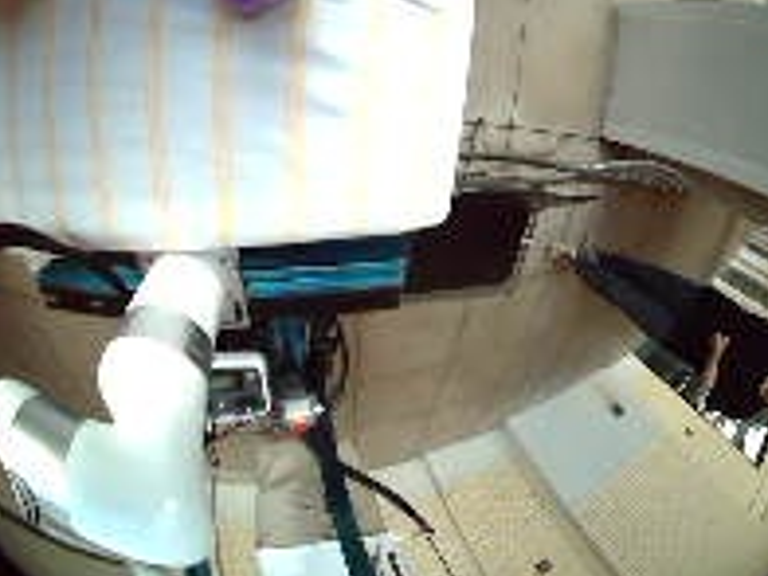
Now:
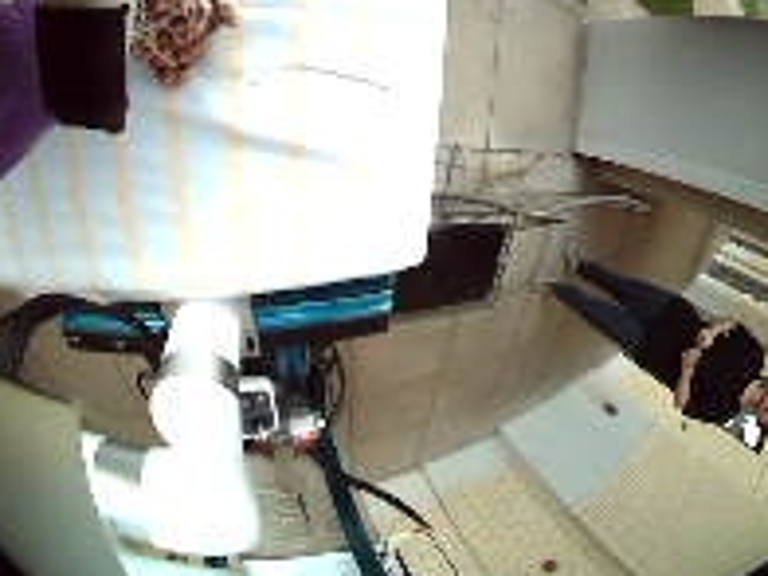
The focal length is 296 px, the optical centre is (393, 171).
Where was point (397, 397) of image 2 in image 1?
[404, 383]
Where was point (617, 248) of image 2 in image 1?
[641, 239]
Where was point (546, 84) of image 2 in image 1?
[574, 62]
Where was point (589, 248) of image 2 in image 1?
[613, 237]
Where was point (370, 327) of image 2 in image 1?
[378, 302]
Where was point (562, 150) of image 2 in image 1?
[589, 132]
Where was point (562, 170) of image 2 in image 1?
[588, 152]
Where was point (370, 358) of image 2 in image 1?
[376, 338]
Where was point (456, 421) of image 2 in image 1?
[462, 410]
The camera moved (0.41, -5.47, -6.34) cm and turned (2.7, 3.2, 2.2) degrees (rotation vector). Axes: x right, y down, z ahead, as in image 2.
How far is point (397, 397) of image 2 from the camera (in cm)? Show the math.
Match in image 1: (404, 383)
Lens distortion: too large to triangulate
Depth by eye ≈ 151.4 cm
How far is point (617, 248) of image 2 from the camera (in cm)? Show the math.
Match in image 1: (641, 239)
Lens distortion: too large to triangulate
Depth by eye ≈ 203.4 cm
